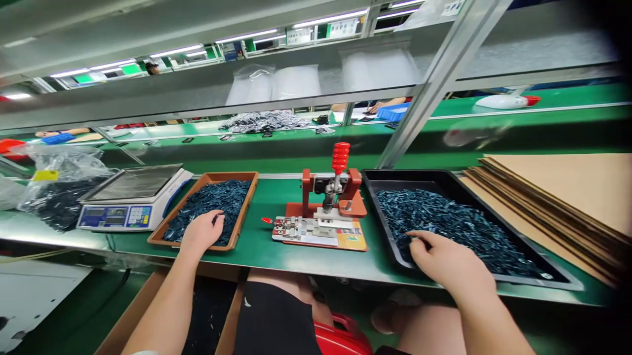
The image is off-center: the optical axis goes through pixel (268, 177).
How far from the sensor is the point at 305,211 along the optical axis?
430mm

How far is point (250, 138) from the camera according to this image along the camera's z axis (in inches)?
45.83

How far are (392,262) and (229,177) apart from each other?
0.612 metres

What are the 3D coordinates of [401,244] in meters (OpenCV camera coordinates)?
(0.316, 0.212, 0.368)

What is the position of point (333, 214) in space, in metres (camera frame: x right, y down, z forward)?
(0.146, 0.111, 0.351)

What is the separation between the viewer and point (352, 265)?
0.363 meters

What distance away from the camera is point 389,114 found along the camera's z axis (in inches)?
38.32

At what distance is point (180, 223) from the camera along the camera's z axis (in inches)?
19.05

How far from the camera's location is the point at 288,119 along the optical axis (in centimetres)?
116.7

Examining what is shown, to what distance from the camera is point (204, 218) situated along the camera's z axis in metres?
0.386

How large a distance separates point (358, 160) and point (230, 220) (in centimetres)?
163.6

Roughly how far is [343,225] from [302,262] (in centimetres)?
17.0

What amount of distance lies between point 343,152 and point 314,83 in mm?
358

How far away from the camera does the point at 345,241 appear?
396 mm

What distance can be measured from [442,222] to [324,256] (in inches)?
12.06

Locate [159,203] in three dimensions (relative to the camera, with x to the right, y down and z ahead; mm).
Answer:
(-386, 119, 541)

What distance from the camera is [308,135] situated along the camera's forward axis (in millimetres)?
1020
